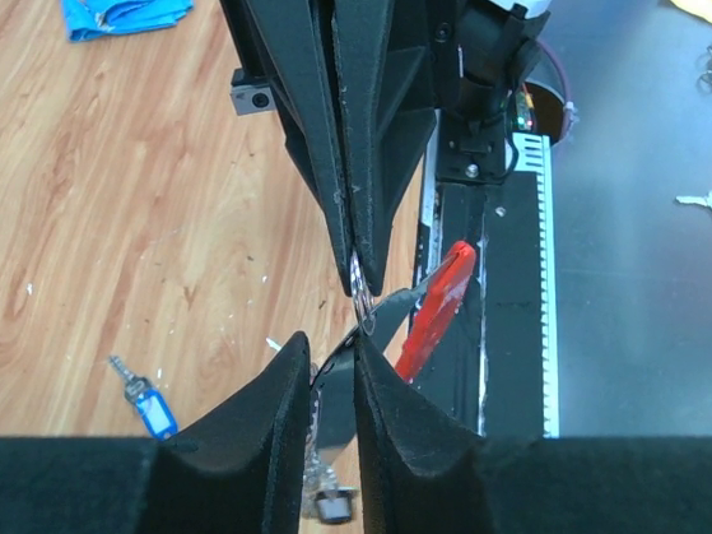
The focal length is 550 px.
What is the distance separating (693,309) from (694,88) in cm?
27.6

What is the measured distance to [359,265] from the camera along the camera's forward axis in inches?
5.29

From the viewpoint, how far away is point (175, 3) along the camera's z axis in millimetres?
645

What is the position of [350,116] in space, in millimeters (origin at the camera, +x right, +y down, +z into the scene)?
(-1, -36, 130)

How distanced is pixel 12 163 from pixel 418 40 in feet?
1.769

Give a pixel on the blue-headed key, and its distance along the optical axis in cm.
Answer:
[149,408], 45.2 cm

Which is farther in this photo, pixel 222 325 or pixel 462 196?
pixel 462 196

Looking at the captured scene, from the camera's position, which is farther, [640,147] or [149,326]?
[640,147]

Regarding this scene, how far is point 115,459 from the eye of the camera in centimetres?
3.2

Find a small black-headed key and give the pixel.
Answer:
[331, 505]

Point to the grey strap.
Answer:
(335, 399)

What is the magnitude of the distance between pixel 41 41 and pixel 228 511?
2.397 ft

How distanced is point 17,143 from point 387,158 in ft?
1.801

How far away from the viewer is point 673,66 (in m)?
0.649

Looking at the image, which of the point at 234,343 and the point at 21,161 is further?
the point at 21,161

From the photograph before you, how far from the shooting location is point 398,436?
7.7cm

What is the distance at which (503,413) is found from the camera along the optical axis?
471mm

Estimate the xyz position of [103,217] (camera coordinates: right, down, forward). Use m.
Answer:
(-0.249, -0.049, 0.530)

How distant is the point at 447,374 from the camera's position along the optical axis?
484 mm

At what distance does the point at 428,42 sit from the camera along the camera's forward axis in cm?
16.8
